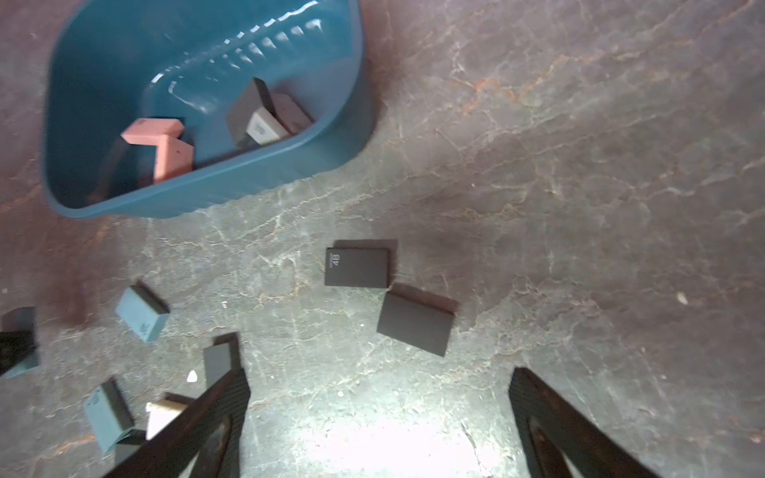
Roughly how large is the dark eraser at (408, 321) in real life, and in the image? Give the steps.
True size ≈ 4.4 cm
Opposite edges: (380, 312), (449, 336)
Size in pixels = √((449 - 380)² + (336 - 312)²) = 73 px
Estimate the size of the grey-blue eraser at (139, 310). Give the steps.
True size ≈ 4.7 cm
Opposite edges: (123, 294), (161, 331)
Size in pixels = √((161 - 123)² + (331 - 294)²) = 53 px
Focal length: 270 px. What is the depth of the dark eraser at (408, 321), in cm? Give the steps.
Distance = focal length × true size / size in pixels = 270 × 4.4 / 73 = 16.3 cm
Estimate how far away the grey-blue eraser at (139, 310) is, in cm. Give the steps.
Distance = focal length × true size / size in pixels = 270 × 4.7 / 53 = 23.9 cm
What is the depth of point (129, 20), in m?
0.215
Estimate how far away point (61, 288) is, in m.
0.265
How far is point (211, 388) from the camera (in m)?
0.082
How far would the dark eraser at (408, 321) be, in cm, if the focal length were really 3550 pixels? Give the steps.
Distance = focal length × true size / size in pixels = 3550 × 4.4 / 73 = 214.0 cm
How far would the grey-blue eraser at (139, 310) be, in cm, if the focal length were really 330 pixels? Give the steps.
Distance = focal length × true size / size in pixels = 330 × 4.7 / 53 = 29.3 cm
